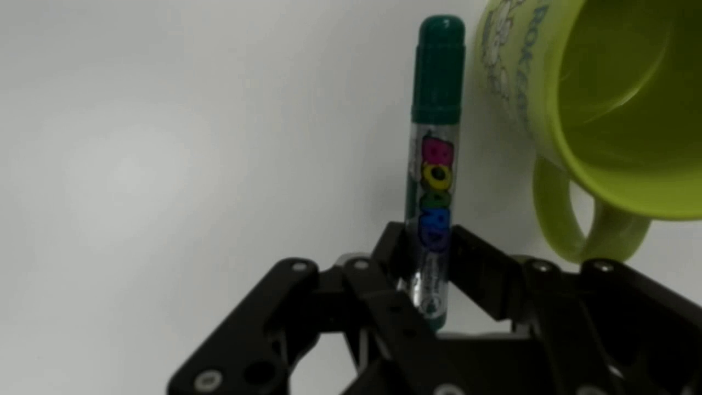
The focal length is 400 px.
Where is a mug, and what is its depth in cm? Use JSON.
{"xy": [588, 65], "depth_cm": 18.7}
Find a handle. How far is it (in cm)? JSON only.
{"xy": [612, 240], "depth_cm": 13.8}
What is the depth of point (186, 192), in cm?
23.1
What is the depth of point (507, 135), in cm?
20.7
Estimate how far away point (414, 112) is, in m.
0.144
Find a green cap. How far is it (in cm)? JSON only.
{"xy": [440, 61], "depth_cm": 13.5}
